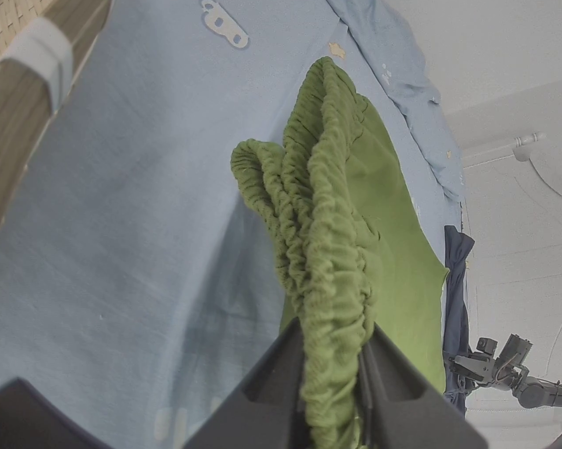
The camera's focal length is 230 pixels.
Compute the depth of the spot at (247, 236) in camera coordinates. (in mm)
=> 135
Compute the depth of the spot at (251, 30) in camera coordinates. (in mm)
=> 155
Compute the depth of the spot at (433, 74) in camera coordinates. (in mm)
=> 1082
